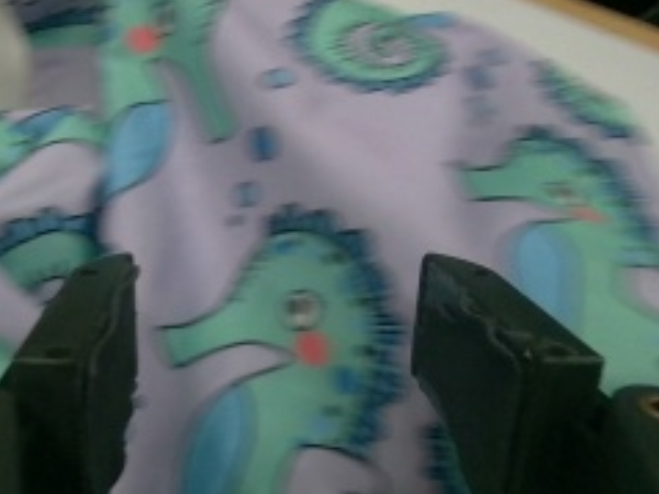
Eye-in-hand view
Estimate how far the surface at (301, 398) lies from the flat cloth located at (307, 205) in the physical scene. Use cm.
around 4.2 centimetres
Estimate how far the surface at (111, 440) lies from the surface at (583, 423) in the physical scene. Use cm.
around 5.7 centimetres
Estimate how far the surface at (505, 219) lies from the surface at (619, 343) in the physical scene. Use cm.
around 3.5 centimetres
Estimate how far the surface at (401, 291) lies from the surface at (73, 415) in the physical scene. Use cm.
around 7.4 centimetres
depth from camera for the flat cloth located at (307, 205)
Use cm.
around 13.6 centimetres
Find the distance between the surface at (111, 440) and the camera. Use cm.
around 7.3 centimetres
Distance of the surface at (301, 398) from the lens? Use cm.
around 12.3 centimetres
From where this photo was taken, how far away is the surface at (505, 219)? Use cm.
around 14.6 centimetres
